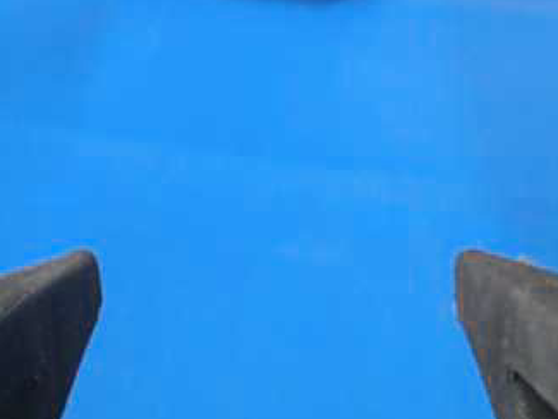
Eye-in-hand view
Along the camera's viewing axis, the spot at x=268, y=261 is 541 mm out.
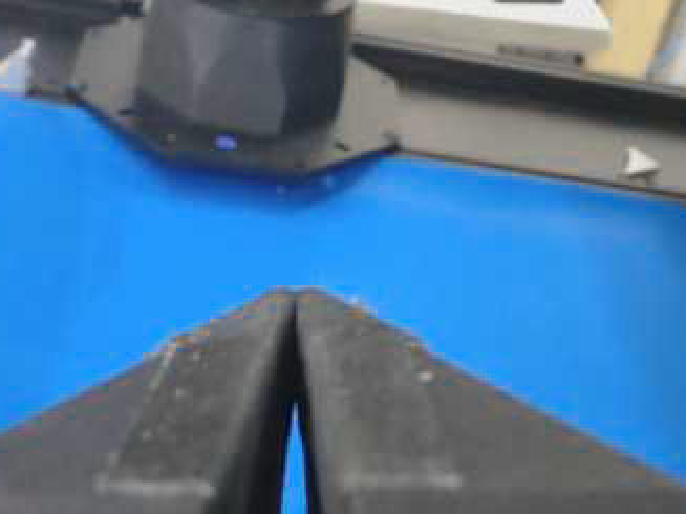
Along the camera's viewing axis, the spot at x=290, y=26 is 751 mm out.
